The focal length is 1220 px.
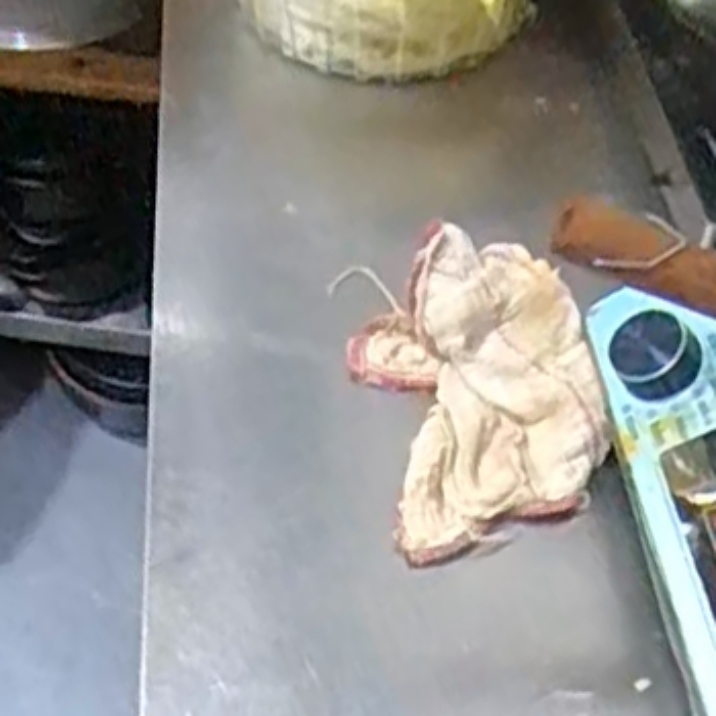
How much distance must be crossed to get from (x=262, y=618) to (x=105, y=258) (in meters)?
1.096

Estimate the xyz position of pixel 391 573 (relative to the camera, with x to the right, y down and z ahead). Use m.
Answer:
(0.015, 0.098, 0.551)

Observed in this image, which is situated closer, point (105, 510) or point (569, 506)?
point (569, 506)

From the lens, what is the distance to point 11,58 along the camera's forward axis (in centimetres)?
135.2

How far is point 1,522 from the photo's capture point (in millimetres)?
1572

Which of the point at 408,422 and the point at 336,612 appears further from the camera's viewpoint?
the point at 408,422

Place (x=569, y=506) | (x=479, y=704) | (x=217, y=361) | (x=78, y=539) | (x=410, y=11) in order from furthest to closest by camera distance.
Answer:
1. (x=78, y=539)
2. (x=410, y=11)
3. (x=217, y=361)
4. (x=569, y=506)
5. (x=479, y=704)

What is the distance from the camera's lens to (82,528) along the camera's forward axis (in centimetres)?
154.7

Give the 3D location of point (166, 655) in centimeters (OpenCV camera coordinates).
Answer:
(-8.3, 12.9, 52.6)

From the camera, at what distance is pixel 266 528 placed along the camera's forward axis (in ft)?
1.848

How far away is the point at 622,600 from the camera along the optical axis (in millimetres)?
550

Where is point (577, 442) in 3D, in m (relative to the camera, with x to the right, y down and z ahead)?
(0.107, 0.041, 0.592)

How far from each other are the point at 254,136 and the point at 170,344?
0.538 ft

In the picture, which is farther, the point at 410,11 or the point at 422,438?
the point at 410,11

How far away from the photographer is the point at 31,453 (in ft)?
5.294

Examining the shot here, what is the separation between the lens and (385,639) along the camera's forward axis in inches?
20.92

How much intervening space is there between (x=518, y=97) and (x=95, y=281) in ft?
2.986

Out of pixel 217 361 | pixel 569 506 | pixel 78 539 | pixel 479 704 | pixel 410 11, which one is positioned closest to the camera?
pixel 479 704

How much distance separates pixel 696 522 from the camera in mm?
531

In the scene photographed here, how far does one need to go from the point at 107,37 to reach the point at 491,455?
0.878 meters

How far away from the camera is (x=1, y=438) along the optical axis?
1639 mm

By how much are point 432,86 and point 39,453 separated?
1003 millimetres

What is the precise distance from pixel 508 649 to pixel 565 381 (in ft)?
0.466
